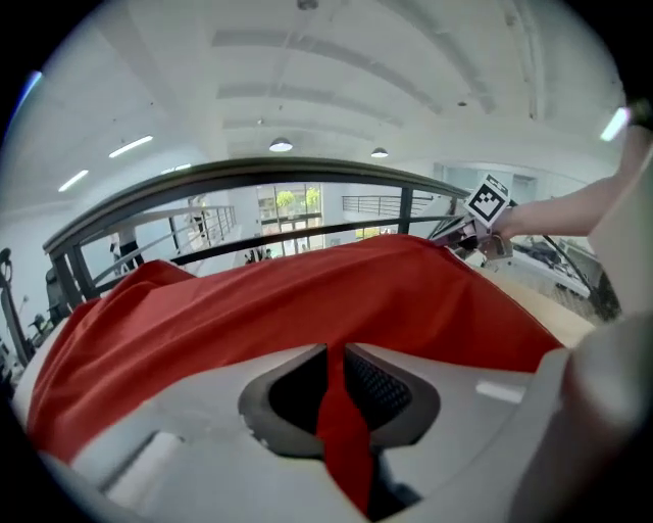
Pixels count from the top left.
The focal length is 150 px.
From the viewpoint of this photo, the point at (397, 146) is 4333 millimeters away.
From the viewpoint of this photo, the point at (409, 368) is 65 millimeters away.
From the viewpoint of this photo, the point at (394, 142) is 4314 millimeters away.
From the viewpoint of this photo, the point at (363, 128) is 4088 millimeters away.
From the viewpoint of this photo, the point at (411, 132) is 3689 millimeters away.
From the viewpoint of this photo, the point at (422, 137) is 3546 millimeters away.
